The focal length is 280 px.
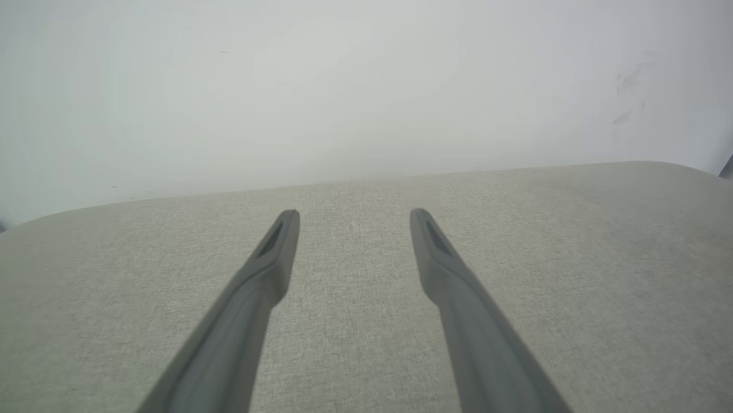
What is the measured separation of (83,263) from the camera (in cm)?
25.6

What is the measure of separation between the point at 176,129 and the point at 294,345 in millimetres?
505

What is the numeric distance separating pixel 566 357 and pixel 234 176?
584mm

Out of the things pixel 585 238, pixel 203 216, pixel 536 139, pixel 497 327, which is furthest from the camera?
pixel 536 139

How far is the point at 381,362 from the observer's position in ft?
0.576

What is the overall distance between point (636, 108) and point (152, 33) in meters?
1.013

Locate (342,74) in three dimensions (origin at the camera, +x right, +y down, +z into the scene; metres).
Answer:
(-0.046, -0.220, 0.508)

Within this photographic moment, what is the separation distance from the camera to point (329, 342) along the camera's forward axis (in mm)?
187

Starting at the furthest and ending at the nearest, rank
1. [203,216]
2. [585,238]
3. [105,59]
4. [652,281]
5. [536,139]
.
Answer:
[536,139], [105,59], [203,216], [585,238], [652,281]

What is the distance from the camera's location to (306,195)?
1.213ft

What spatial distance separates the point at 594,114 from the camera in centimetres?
63.6

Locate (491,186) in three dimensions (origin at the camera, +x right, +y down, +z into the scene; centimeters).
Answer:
(16.8, -1.3, 38.4)

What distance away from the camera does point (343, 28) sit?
0.473 metres

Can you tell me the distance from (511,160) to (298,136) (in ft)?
1.591

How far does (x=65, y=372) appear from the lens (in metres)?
0.164

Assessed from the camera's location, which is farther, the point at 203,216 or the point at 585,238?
the point at 203,216

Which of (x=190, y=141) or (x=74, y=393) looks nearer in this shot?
(x=74, y=393)

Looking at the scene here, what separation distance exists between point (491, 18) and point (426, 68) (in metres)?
0.141

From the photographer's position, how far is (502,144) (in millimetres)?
632

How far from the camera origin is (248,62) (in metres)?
0.478

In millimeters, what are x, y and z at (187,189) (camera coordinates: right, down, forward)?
(-375, -13, 574)

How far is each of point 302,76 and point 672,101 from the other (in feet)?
2.875
